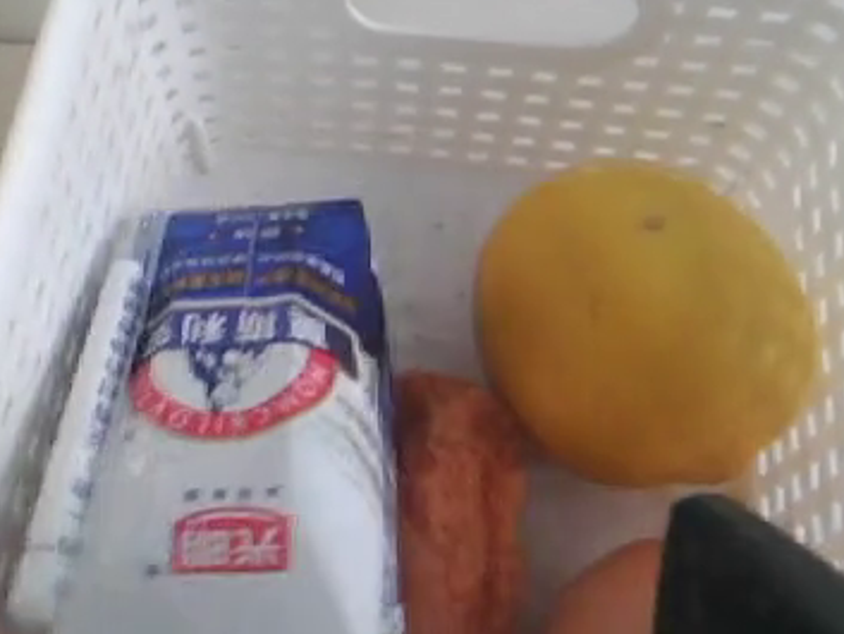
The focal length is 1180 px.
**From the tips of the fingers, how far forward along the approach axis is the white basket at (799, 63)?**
~112 mm

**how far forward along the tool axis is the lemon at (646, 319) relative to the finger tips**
~82 mm

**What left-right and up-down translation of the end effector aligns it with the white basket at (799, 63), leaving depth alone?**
Right 94 mm and up 30 mm

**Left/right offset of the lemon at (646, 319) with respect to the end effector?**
Right 61 mm

